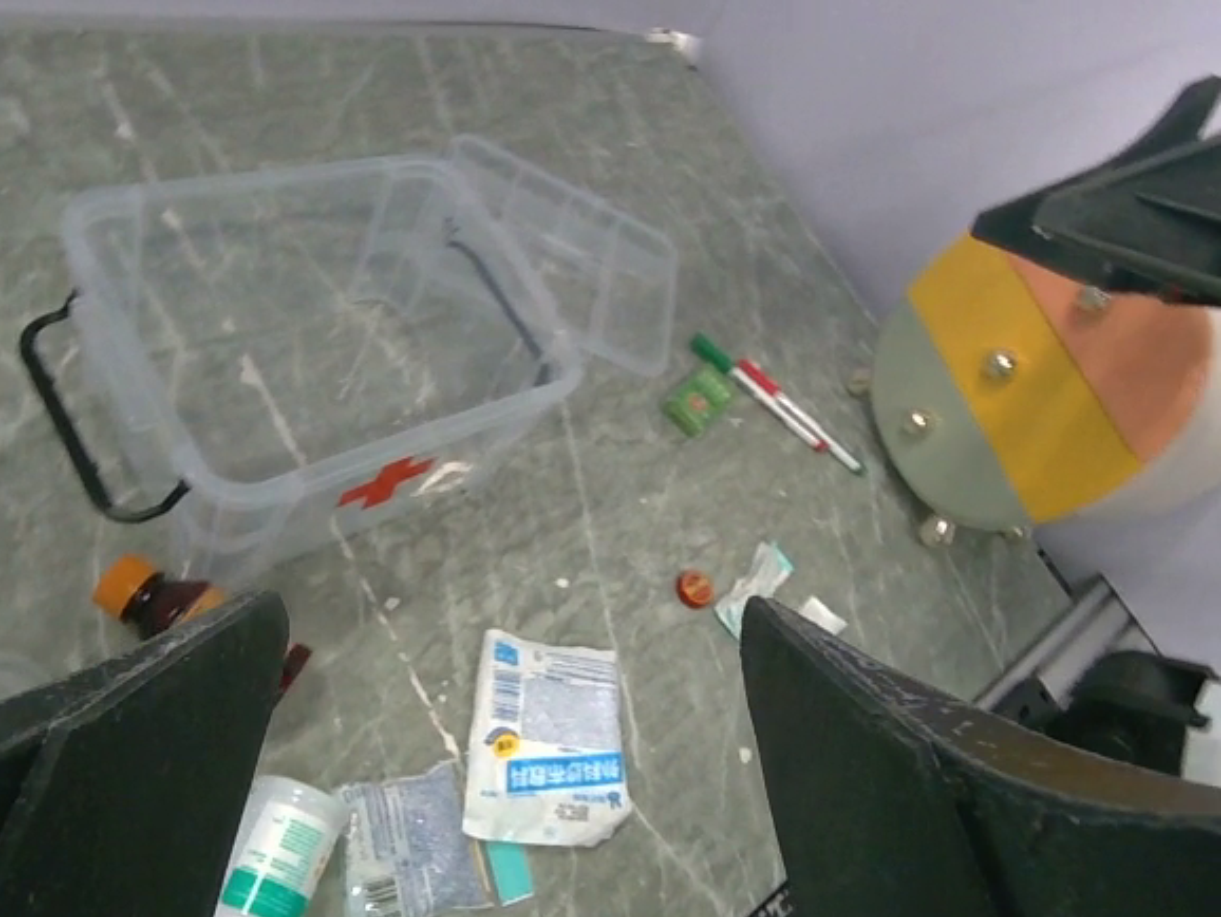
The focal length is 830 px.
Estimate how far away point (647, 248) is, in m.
0.706
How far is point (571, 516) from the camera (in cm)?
54.9
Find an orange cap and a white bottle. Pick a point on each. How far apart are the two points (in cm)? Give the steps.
Orange cap: pixel (129, 571), depth ≈ 38.0 cm
White bottle: pixel (294, 822), depth ≈ 35.6 cm
Difference in the image plane ≈ 13.6 cm
Depth difference = 38.0 - 35.6 = 2.4 cm
Straight-line distance = √(difference in the image plane² + depth difference²) = √(13.6² + 2.4²) = 13.8 cm
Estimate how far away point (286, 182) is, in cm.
41.2
